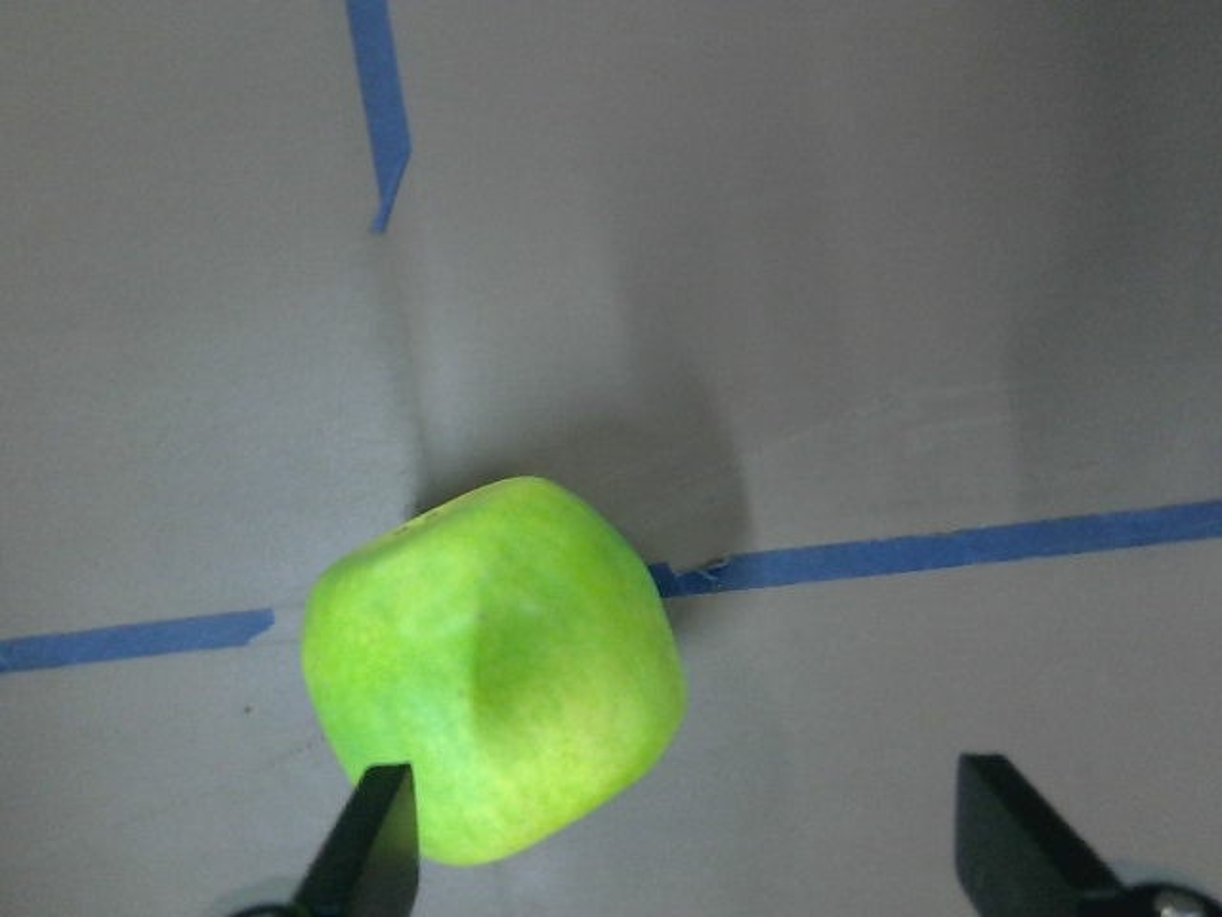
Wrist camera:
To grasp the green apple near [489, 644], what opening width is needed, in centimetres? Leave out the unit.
7.4
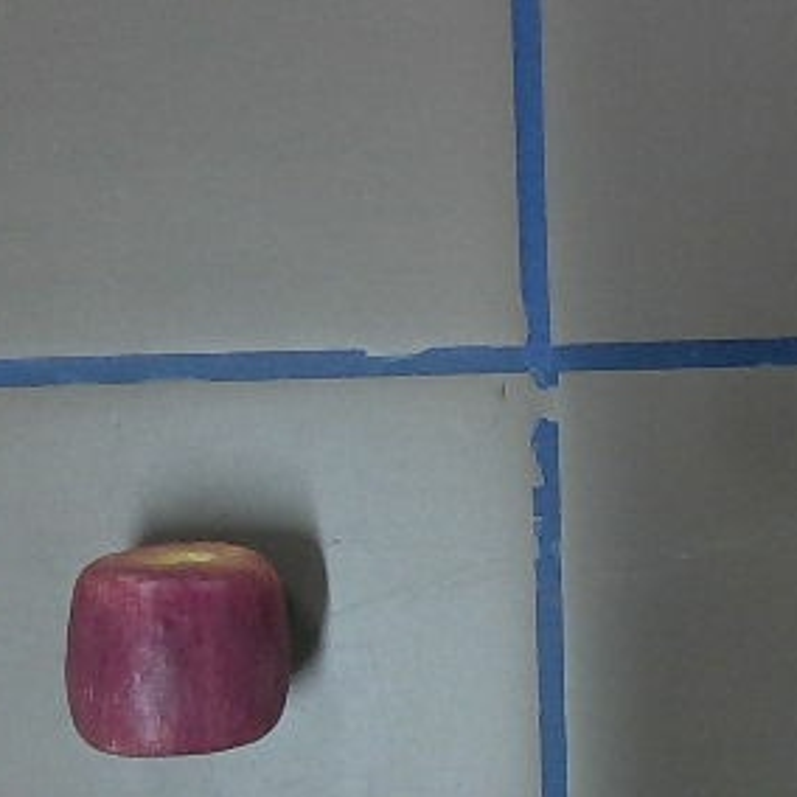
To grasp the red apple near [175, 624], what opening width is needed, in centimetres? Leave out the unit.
7.3
